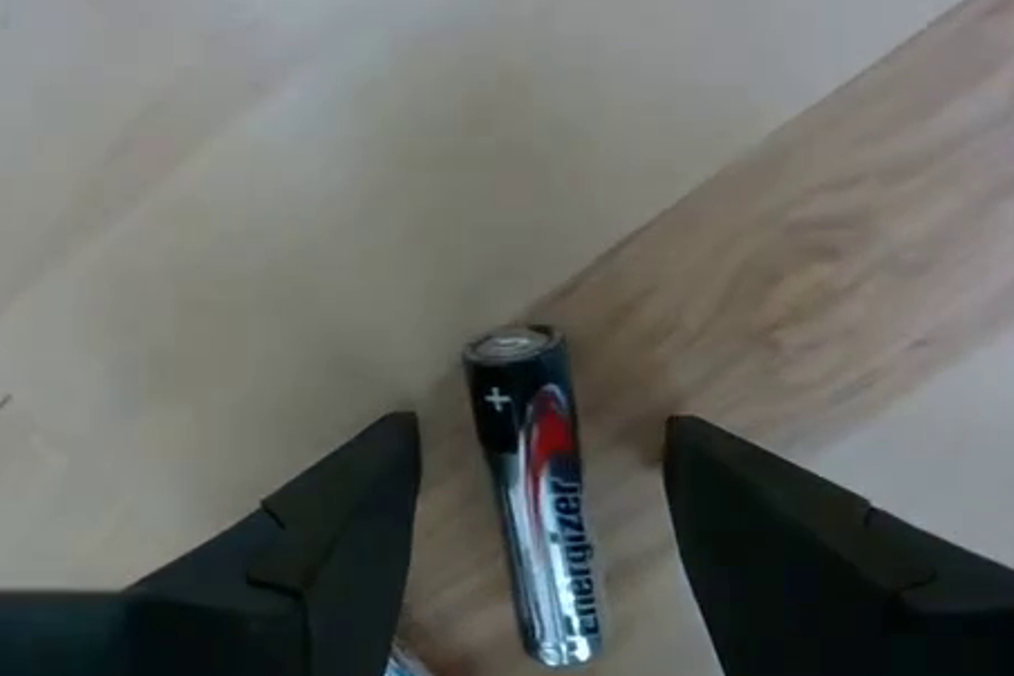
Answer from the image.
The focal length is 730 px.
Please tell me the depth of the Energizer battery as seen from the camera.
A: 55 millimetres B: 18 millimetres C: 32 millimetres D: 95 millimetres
D

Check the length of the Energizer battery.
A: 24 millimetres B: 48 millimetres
B

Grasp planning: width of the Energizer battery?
11 millimetres

